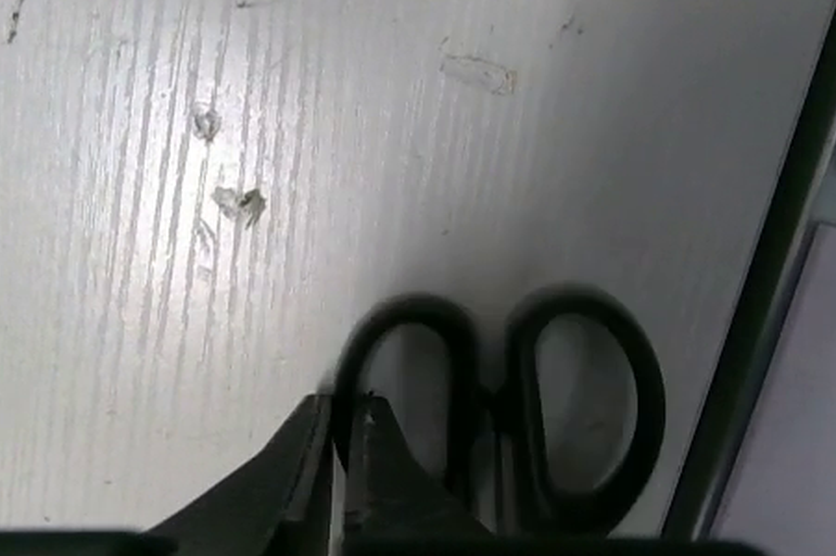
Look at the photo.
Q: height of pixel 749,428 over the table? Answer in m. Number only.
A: 0.000
